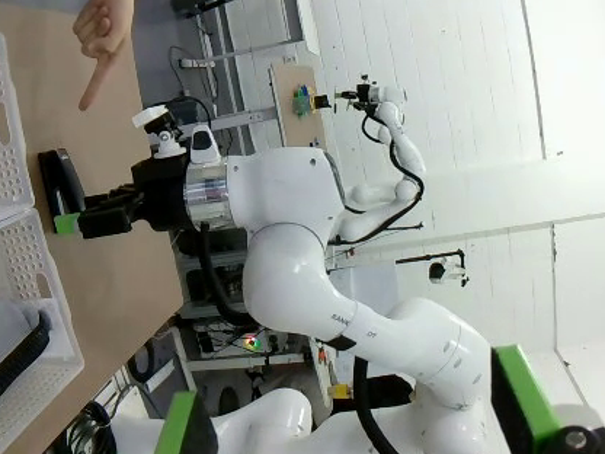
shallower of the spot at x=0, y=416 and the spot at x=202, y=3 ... the spot at x=0, y=416
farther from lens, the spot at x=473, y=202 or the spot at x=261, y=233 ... the spot at x=473, y=202
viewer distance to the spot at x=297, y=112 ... 2.62m
